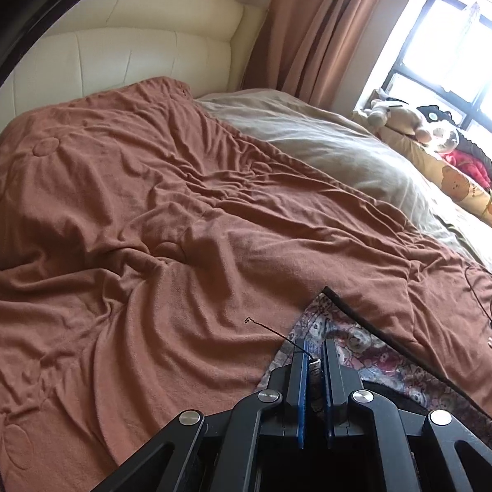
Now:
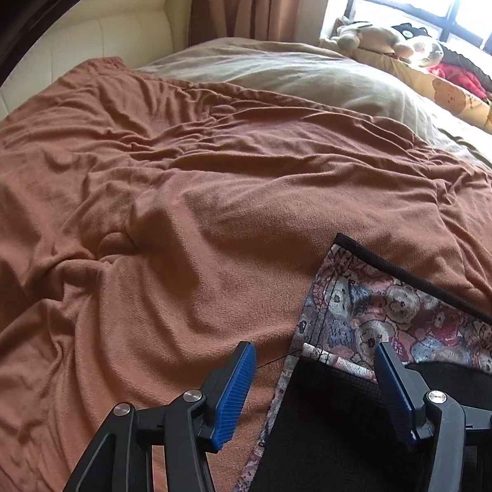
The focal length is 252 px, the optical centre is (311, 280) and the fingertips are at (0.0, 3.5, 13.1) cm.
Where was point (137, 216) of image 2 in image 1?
[193, 237]
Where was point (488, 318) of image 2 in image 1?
[423, 364]
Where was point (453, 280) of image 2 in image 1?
[400, 334]
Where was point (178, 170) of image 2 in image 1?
[224, 211]
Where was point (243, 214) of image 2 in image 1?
[266, 259]
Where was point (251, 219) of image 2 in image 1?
[271, 264]
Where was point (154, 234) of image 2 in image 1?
[203, 254]
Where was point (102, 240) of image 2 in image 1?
[160, 244]
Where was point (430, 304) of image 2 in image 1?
[378, 345]
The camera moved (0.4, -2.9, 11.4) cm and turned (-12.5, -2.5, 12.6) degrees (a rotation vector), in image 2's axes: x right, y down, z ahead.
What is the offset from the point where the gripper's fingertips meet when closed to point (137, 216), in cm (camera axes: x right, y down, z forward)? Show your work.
Match in image 1: (193, 237)
Lens distortion: too large to triangulate
Estimated depth ≈ 20.6 cm
Right of the camera ≈ -17.6 cm
Down from the camera ≈ -6.5 cm
Offset = (right, down, depth) − fingertips = (-17.6, -6.5, 20.6) − (0.0, 3.5, 13.1) = (-17.6, -10.0, 7.5) cm
Between the fingers? no
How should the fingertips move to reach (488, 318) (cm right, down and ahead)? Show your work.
Match in image 1: (423, 364)
Lens distortion: too large to triangulate
Estimated depth ≈ 21.5 cm
Right of the camera ≈ 18.7 cm
Down from the camera ≈ 4.0 cm
Offset = (right, down, depth) − fingertips = (18.7, 4.0, 21.5) − (0.0, 3.5, 13.1) = (18.7, 0.5, 8.4) cm
Between the fingers? no
